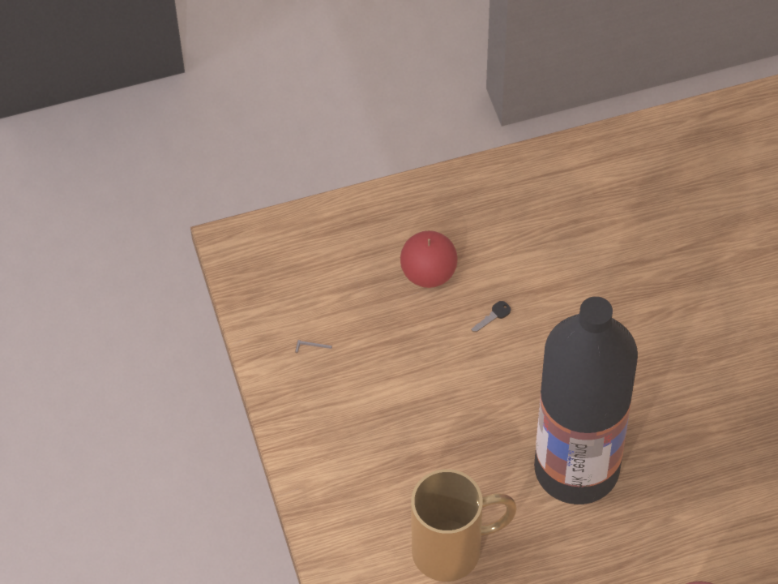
distance from camera to the point at 450,563	234 cm
true distance the key at 493,315 to the bottle at 584,404	31 cm
the point at 574,378 / the point at 450,563 distance	25 cm
nearer of the point at 771,155 and the bottle at 584,404	The bottle at 584,404
the mug at 451,512 depth from viewpoint	239 cm
depth of the key at 493,315	253 cm
camera range to the point at 574,378	221 cm
